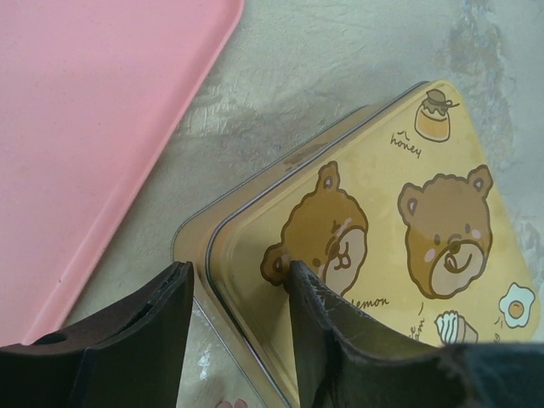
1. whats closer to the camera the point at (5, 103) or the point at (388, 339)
The point at (388, 339)
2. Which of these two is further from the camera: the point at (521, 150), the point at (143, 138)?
The point at (521, 150)
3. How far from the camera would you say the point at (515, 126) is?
350 mm
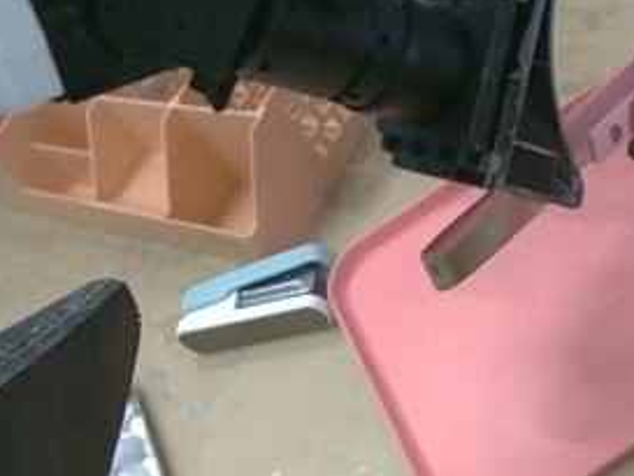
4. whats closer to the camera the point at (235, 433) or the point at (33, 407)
The point at (33, 407)
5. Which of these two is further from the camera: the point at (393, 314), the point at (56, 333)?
The point at (393, 314)
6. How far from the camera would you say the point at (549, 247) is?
579 mm
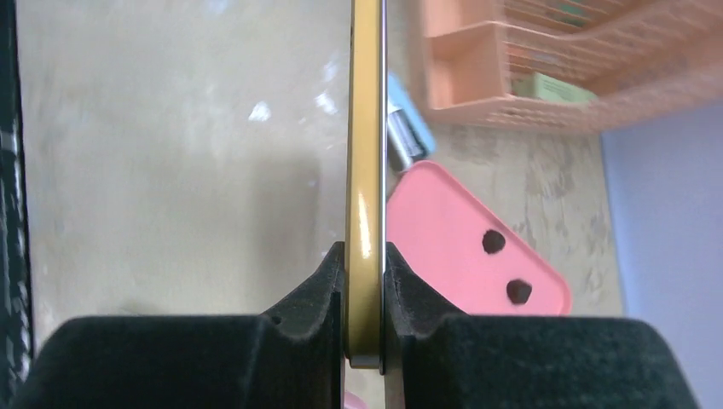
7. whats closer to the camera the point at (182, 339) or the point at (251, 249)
The point at (182, 339)
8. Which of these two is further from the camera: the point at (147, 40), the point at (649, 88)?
The point at (649, 88)
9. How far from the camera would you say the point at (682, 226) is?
517 mm
